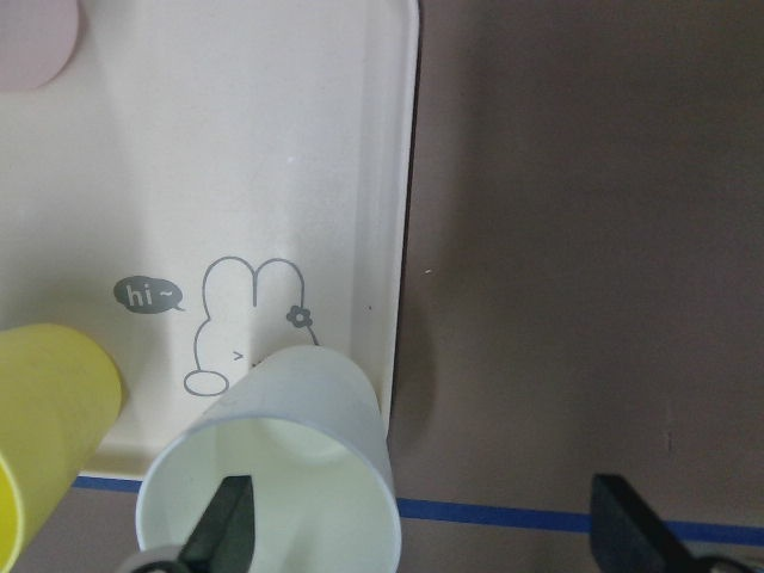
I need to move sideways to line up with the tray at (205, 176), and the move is 83 millimeters left.
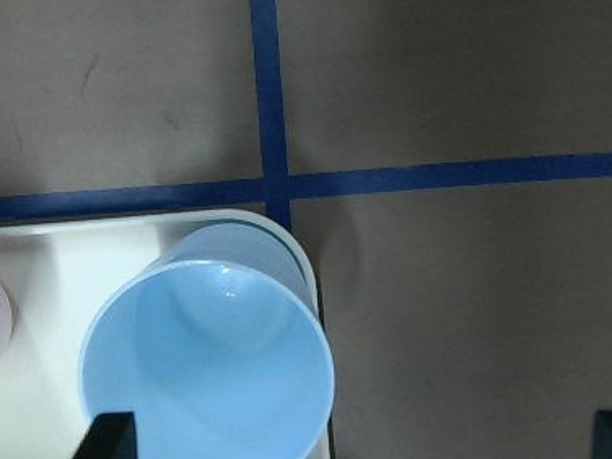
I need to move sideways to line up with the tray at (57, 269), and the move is 117 millimeters left.
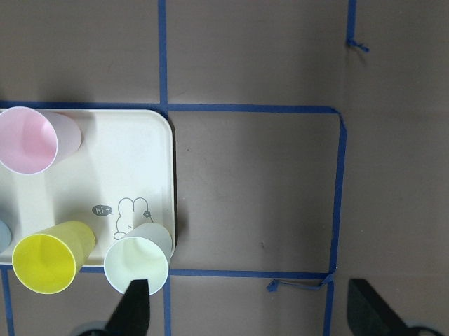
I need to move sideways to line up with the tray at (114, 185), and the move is 169 millimeters left.
